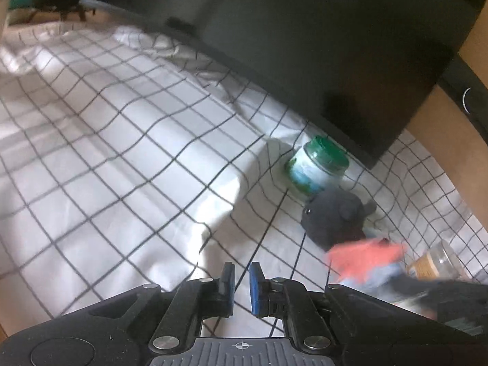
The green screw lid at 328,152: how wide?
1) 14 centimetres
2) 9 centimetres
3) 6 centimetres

3) 6 centimetres

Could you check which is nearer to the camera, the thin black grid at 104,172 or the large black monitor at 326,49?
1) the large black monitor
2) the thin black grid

2) the thin black grid

